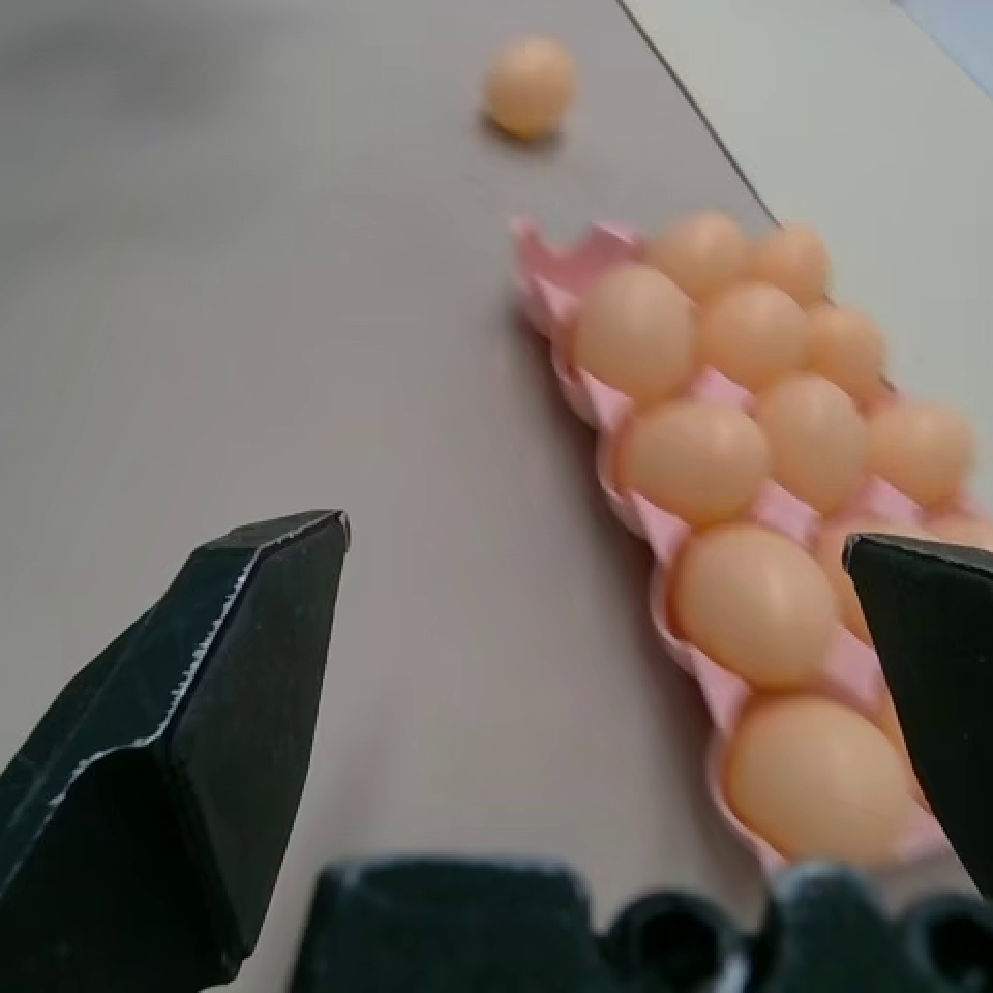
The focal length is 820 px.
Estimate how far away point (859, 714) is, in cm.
19.5
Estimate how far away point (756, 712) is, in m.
0.194
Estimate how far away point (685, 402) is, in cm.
23.2
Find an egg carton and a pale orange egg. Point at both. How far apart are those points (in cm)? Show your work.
Egg carton: at (555, 278), depth ≈ 29.4 cm
Pale orange egg: at (814, 425), depth ≈ 24.5 cm
Gap in the image plane ≈ 9.6 cm
Depth gap = 29.4 - 24.5 = 4.9 cm
Straight-line distance = √(gap in the image plane² + depth gap²) = √(9.6² + 4.9²) = 10.8 cm
